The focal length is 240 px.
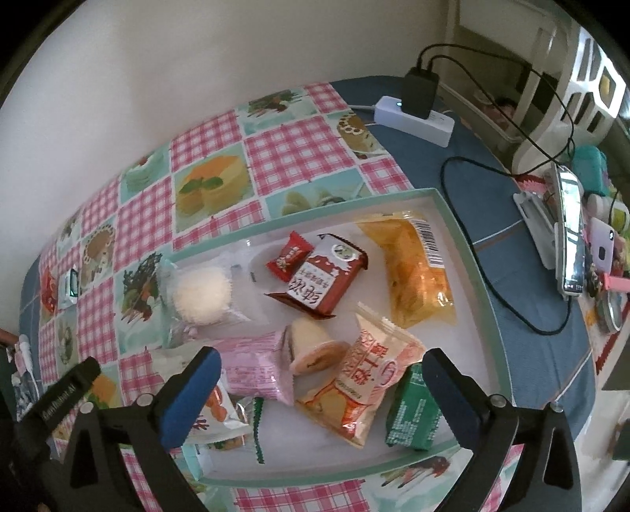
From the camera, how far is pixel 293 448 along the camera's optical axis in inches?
6.65

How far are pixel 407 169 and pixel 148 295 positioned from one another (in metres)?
0.34

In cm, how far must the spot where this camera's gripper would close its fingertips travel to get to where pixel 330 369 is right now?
6.5

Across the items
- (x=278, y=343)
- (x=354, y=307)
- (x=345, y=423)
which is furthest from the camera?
(x=354, y=307)

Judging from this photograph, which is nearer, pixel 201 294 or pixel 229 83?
pixel 201 294

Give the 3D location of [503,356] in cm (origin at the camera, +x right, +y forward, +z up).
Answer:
(15.5, 15.3, -6.7)

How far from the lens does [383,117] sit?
279mm

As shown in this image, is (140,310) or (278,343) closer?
(278,343)

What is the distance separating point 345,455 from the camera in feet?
0.54

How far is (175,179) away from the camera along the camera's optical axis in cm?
28.9

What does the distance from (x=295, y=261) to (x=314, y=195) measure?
0.09m

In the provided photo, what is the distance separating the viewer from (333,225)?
0.758 ft

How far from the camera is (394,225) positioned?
0.19 metres

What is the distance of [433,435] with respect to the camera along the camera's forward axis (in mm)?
141

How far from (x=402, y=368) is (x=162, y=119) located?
0.49m

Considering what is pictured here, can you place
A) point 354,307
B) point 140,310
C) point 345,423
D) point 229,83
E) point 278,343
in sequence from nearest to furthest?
point 345,423 < point 278,343 < point 354,307 < point 140,310 < point 229,83

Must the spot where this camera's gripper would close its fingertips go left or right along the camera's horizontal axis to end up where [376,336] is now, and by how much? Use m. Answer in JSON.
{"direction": "right", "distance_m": 0.037}

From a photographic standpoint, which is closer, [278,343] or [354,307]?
[278,343]

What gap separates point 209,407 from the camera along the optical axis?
0.14 metres

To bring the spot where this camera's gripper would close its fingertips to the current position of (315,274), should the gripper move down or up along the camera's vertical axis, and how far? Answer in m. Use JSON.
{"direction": "up", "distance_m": 0.039}

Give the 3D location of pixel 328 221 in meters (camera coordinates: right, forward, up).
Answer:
(0.009, 0.227, 0.053)

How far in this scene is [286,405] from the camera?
0.601ft

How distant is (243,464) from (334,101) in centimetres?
48.0

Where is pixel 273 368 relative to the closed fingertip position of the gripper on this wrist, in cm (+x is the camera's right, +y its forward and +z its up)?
(-3.5, 3.7, -3.0)

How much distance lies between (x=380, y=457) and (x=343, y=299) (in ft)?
0.47

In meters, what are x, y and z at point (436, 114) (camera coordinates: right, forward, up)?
(0.167, 0.257, 0.232)

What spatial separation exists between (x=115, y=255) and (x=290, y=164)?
287 mm
